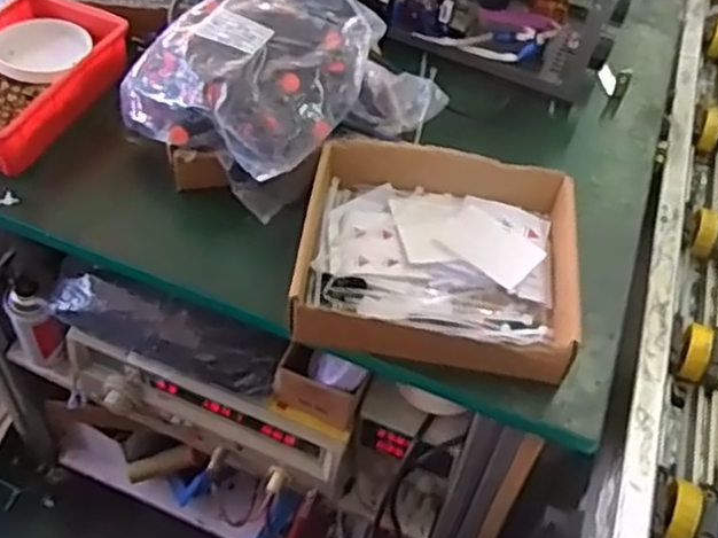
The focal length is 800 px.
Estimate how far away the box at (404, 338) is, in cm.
64.6
